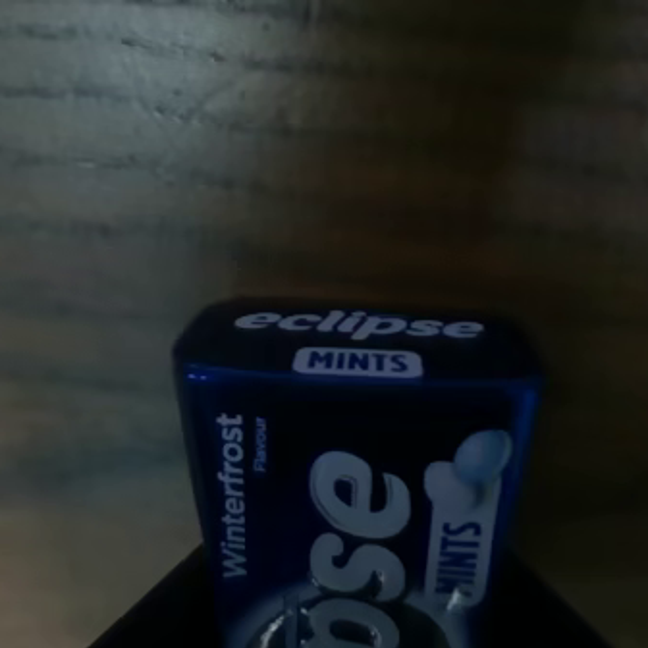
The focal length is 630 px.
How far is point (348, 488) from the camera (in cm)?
6.5
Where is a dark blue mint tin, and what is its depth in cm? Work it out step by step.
Location: (357, 405)
Edge pixels: (197, 496), (513, 496)
Apparent size = 513 - 197 = 316 px
True size ≈ 3.3 cm
Depth = focal length · true size / apparent size = 630 · 3.3 / 316 = 6.6 cm
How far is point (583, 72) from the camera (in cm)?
7.2
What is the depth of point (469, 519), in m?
0.066
